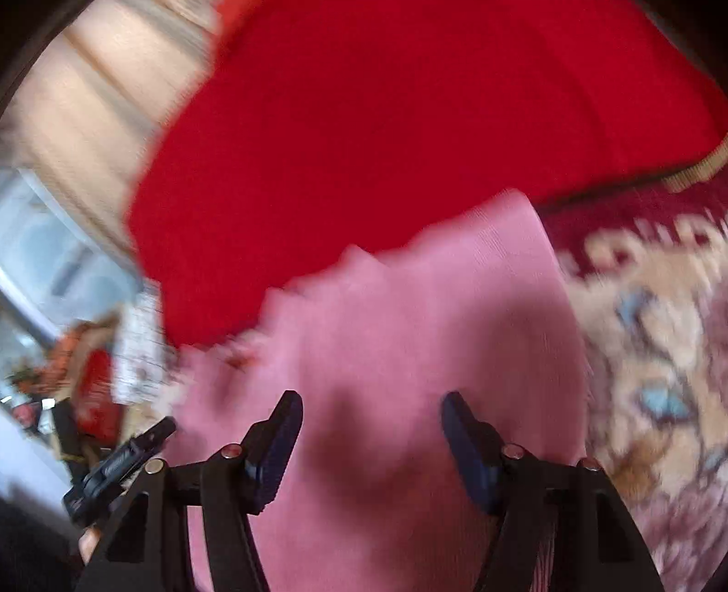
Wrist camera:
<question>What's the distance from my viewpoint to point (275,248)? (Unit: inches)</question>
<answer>About 16 in from the camera.</answer>
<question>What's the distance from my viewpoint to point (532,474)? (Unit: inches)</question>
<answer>About 2 in from the camera.</answer>
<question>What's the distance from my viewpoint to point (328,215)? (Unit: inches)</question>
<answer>About 14 in from the camera.</answer>
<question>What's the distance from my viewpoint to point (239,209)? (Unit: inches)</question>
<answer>About 17 in from the camera.</answer>
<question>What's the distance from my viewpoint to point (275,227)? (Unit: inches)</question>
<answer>About 16 in from the camera.</answer>
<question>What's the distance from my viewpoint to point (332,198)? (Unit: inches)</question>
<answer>About 13 in from the camera.</answer>
